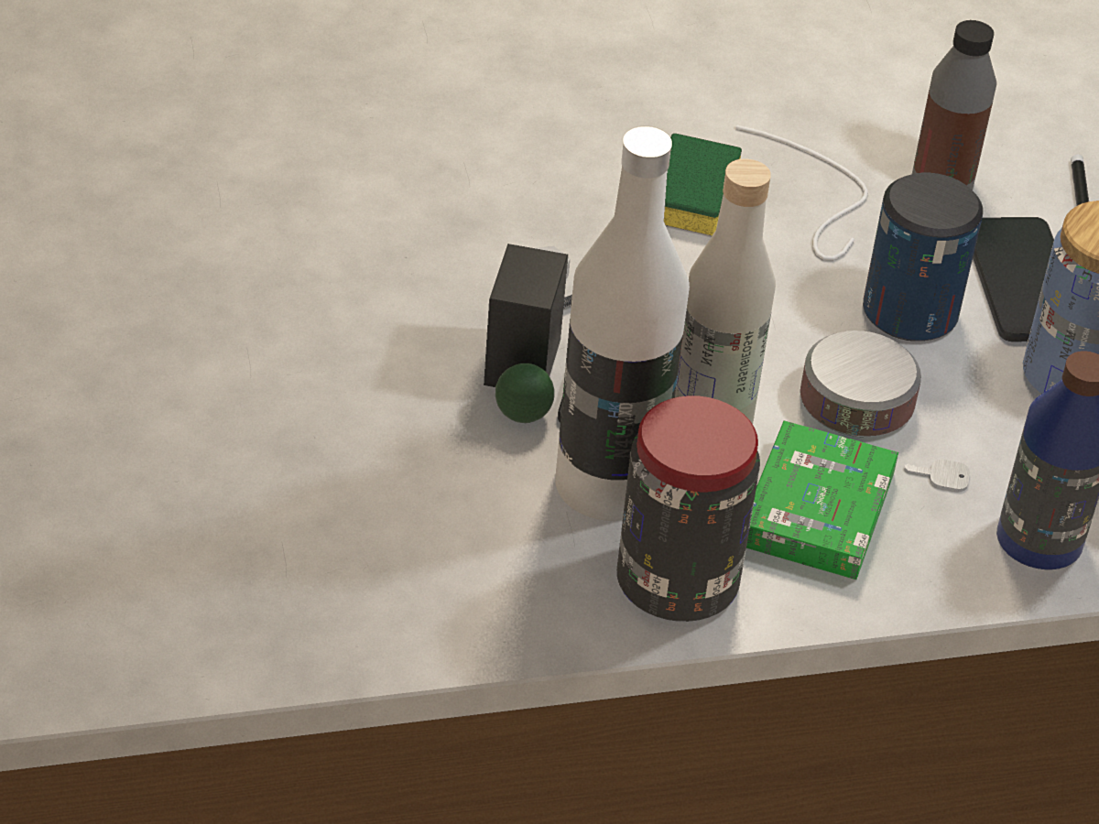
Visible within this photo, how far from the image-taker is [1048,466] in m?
1.693

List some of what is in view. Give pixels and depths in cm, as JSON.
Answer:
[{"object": "key", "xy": [944, 474], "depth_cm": 181.2}, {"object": "sponge", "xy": [696, 182], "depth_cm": 200.4}]

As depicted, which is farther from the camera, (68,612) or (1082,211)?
(1082,211)

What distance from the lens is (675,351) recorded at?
1.676 meters

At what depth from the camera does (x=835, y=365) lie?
184.2 centimetres

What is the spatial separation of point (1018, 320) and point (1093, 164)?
0.760 feet

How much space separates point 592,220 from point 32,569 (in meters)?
0.551

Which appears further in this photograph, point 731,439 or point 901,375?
point 901,375

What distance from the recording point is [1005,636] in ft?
5.655

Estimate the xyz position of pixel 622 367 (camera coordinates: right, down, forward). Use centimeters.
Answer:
(4.8, -2.9, 166.3)

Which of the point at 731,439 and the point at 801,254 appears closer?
the point at 731,439

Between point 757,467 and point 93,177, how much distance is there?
2.136 ft

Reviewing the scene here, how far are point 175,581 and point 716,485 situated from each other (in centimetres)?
37.2

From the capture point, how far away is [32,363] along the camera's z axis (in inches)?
72.44

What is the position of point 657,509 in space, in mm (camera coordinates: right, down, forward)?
(69, 63, 1628)

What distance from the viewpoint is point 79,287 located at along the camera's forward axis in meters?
1.904

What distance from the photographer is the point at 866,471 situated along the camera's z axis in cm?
178.3

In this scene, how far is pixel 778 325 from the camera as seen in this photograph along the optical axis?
192.4 centimetres
